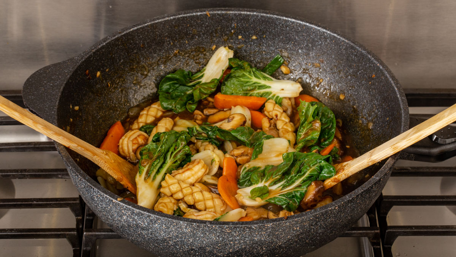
Operator: How wide should I open the fingers to get around the vegetable stir fry near 230,144? Give it in centimeters. Roughly is fine. Answer in JSON.
Robot: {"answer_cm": 21}
Operator: The length of the squid piece near 192,195 is what? Give it in centimeters. Roughly is fine. Answer in JSON.
Robot: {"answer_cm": 5}
Operator: ok so the squid piece near 192,195 and the orange carrot near 238,101, which one is further away from the camera in this shot
Answer in JSON.
Robot: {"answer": "orange carrot"}
Operator: How far does the vegetable stir fry near 230,144 lie from the point of view of this shot? Give it in centimeters. Roughly is fine. Answer in JSON.
Robot: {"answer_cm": 53}
